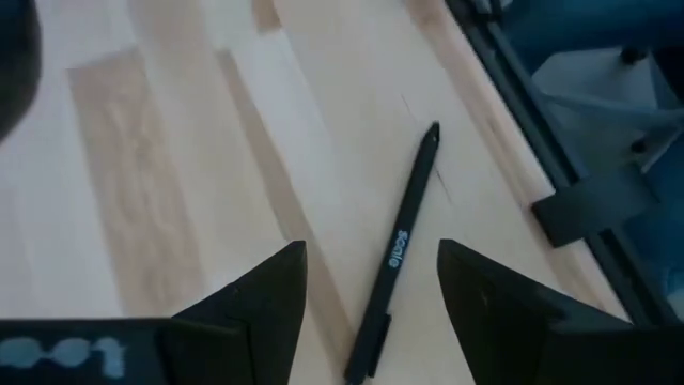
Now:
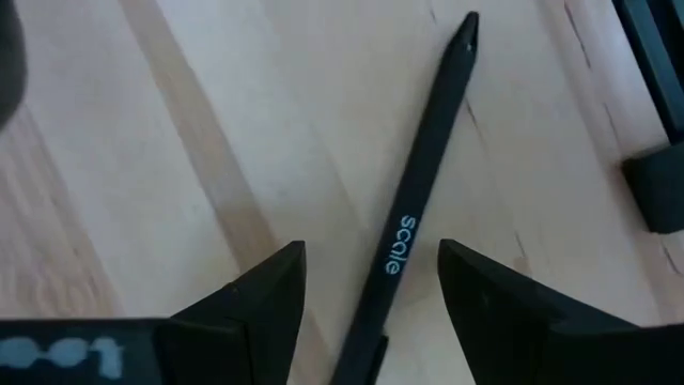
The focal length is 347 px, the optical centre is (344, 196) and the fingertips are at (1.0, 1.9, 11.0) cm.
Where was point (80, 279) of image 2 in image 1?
[187, 278]
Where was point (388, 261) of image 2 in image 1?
[390, 258]
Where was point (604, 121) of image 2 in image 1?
[517, 183]
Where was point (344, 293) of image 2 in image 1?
[363, 281]
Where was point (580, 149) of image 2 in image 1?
[505, 198]
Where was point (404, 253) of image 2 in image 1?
[401, 254]
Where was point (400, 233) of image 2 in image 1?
[398, 241]
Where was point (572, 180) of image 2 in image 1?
[502, 216]
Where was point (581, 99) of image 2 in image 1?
[503, 170]
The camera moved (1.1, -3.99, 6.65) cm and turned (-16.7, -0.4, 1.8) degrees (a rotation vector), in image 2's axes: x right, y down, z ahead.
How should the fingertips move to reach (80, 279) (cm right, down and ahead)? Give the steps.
Same point in image 1: (187, 278)
Lens distortion: small
With the camera's turn undone = (187, 278) rotated by (16.7, 0.4, -1.8) degrees = (195, 180)
Disparity in x = 195 − 80 = 115 px
Pixels from centre = 195 − 344 = -149 px
Depth = (focal length × move right − pixels from centre × move ahead) / disparity = (347 × 1.1 − (-149) × 6.65) / 115 = (381.7 − (-990.85)) / 115 = 1372.55 / 115 = 11.9 cm
Right of the camera ≈ -9.2 cm
Down from the camera ≈ 2.9 cm
From the fingertips = (right, down, depth) − fingertips = (-9.2, 2.9, 11.9) − (1.0, 1.9, 11.0) = (-10.2, 1.0, 0.9) cm
If I closed now, would that point be between the fingertips? no
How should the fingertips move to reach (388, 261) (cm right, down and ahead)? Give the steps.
Same point in image 1: (390, 258)
Lens distortion: small
With the camera's turn undone = (390, 258) rotated by (16.7, 0.4, -1.8) degrees = (392, 155)
Disparity in y = 155 − 261 = -106 px
Pixels from centre = 155 − 196 = -41 px
Depth = (focal length × move down − pixels from centre × move ahead) / disparity = (347 × (-3.99) − (-41) × 6.65) / (-106) = (-1384.53 − (-272.65)) / (-106) = -1111.88 / (-106) = 10.5 cm
Right of the camera = (x − centre x) × depth / focal length = (388 − 344) × 10.5 / 347 = 1.3 cm
Down from the camera = (y − centre y) × depth / focal length = (261 − 196) × 10.5 / 347 = 2.0 cm
From the fingertips = (right, down, depth) − fingertips = (1.3, 2.0, 10.5) − (1.0, 1.9, 11.0) = (0.3, 0.1, -0.5) cm
If I closed now, would that point be between the fingertips? yes
